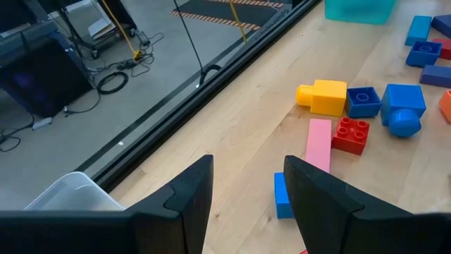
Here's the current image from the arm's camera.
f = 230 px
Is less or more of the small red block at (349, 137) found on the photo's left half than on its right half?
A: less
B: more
A: less
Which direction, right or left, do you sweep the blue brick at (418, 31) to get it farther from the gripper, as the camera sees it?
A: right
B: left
A: right
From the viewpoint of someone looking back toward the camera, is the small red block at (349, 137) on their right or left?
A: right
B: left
B: left
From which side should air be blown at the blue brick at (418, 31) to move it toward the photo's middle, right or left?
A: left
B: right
B: right
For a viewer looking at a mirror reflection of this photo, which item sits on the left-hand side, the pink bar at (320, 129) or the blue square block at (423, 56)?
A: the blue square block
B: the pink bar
A: the blue square block
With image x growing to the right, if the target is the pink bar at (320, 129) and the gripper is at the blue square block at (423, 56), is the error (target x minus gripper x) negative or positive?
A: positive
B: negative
B: negative
